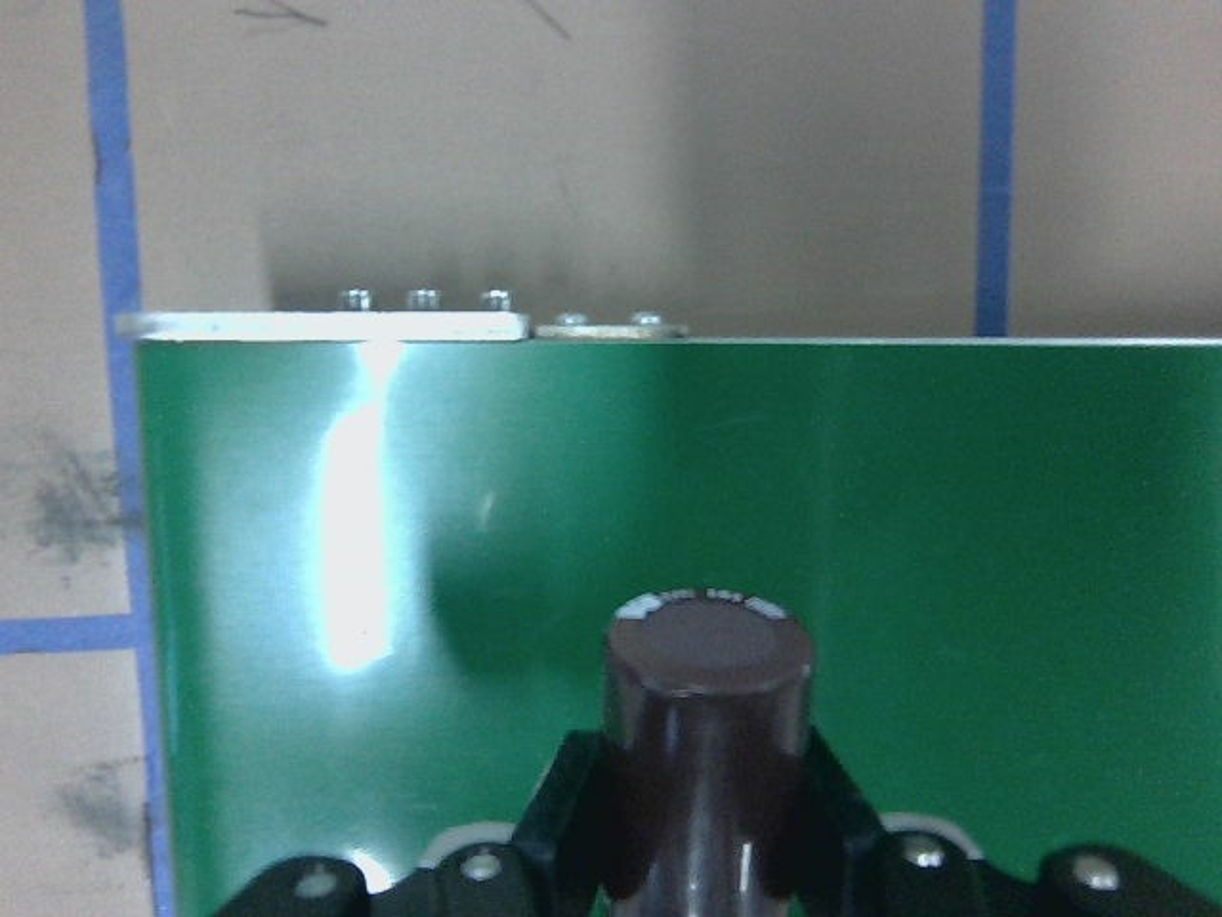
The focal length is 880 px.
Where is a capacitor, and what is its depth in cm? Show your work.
Pixel: (707, 702)
Edges: (610, 753), (802, 753)
Span in pixels = 802 - 610 = 192 px
True span: about 2.7 cm
Distance = focal length * true span / span in pixels = 880 * 2.7 / 192 = 12.4 cm
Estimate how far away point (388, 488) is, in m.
0.185
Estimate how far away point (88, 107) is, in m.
0.234
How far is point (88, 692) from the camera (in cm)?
25.0
